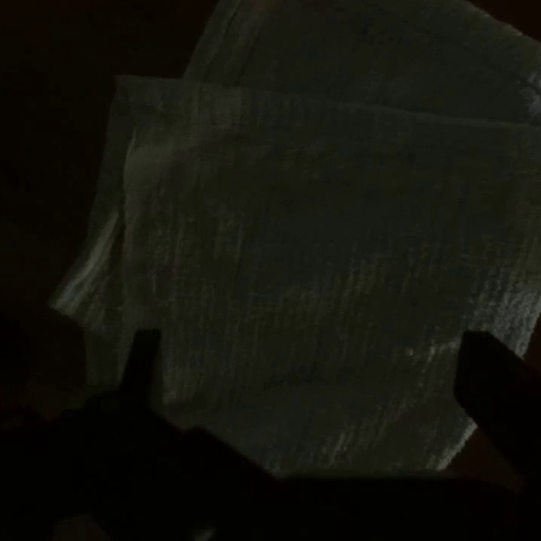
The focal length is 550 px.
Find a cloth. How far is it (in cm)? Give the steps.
Location: (348, 225)
Edge pixels: (112, 104), (534, 330)
Size in the image = sqrt((534 - 112)^2 + (330 - 104)^2) = 479 px
True size: about 20.4 cm
Distance from the camera = focal length * true size / size in the image = 550 * 20.4 / 479 = 23.4 cm
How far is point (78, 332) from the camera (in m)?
0.279
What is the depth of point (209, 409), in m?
0.262
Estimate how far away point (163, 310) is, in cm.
25.7
